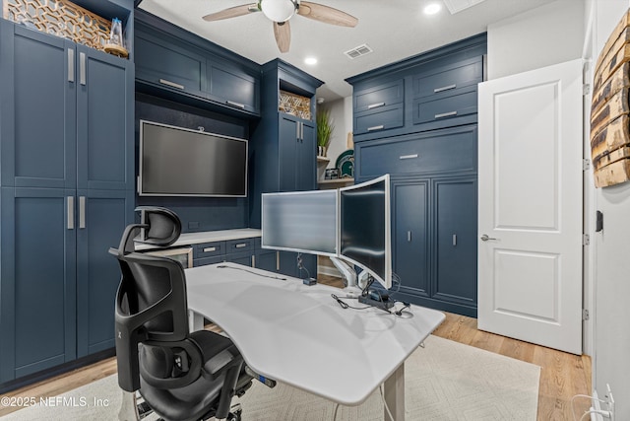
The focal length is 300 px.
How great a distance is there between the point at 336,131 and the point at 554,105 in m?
2.94

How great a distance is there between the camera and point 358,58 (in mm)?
3449

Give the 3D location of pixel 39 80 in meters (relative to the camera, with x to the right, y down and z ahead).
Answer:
(-1.81, -0.85, 1.95)

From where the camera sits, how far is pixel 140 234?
4.04 feet

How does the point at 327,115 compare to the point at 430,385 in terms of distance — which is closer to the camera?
the point at 430,385

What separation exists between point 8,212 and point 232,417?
1.86 m

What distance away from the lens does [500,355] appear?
2346mm

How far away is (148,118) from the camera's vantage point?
303cm

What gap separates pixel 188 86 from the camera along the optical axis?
3041 mm

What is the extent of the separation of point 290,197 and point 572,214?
2209 mm

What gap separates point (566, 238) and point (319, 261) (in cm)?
334

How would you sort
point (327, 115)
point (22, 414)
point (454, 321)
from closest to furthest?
point (22, 414) → point (454, 321) → point (327, 115)

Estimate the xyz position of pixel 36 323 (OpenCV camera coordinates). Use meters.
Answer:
(-1.82, 0.74, 1.95)

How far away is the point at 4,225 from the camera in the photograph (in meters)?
1.82

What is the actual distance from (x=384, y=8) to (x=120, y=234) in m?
2.86

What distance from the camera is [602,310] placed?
1.33 m

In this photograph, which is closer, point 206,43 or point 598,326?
point 598,326

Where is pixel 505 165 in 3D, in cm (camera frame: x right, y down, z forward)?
(169, -40, 264)

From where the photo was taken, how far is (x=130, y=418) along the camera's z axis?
101cm

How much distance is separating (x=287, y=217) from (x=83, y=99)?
5.56 feet

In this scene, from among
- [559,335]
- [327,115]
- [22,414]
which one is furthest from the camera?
[327,115]

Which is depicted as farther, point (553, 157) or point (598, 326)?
point (553, 157)

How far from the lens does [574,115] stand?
2.31m
